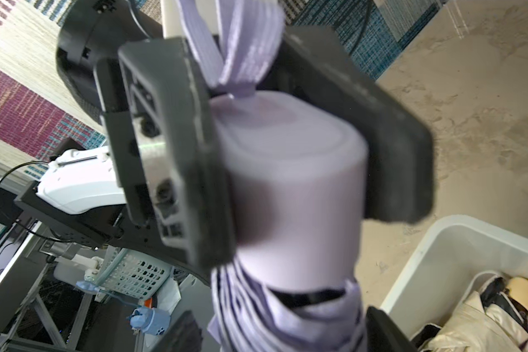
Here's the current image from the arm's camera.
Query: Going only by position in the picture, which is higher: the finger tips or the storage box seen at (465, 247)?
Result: In the picture, the storage box seen at (465, 247) appears higher than the finger tips.
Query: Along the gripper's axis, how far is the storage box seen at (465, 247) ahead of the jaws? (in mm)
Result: Around 169 mm to go.
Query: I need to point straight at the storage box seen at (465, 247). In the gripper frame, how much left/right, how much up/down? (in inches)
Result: The gripper should go 8 in right and 4 in down.
